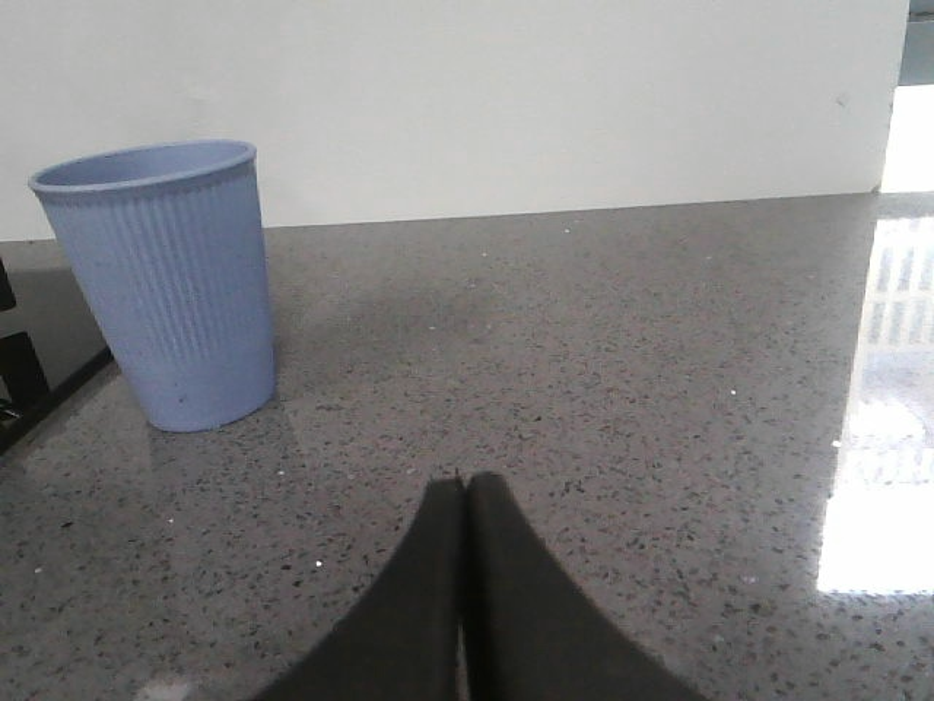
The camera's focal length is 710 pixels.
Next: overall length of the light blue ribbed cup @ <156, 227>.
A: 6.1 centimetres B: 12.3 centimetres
B

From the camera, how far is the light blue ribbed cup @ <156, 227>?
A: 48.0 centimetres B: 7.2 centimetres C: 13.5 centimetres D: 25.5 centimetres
D

